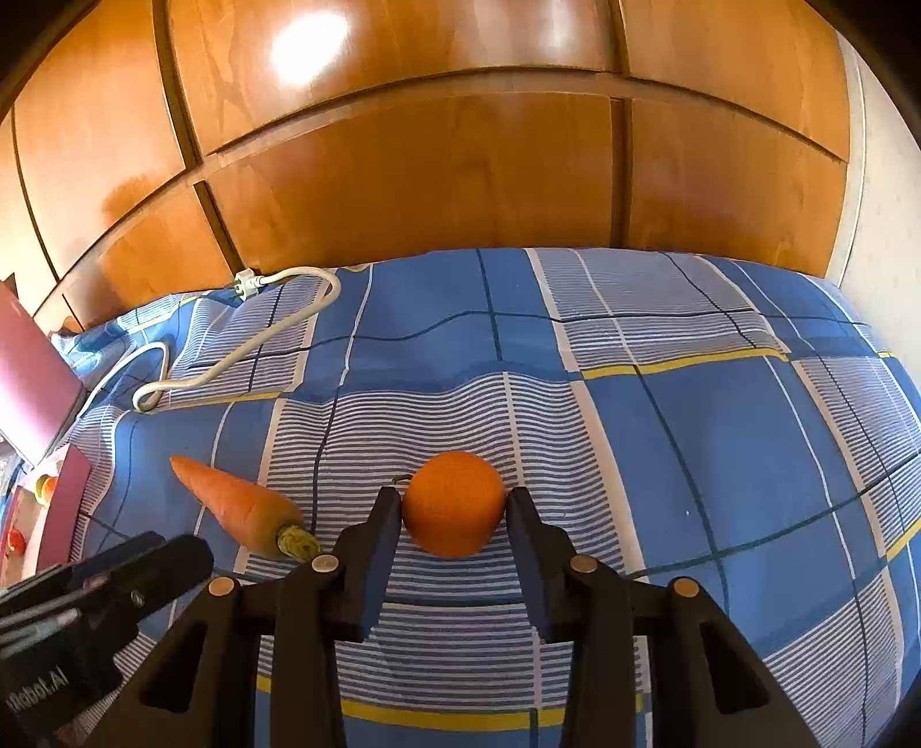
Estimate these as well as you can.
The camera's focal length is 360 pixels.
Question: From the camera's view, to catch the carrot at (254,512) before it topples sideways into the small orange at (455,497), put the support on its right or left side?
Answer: Right.

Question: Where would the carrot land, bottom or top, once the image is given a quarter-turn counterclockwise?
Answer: Bottom.

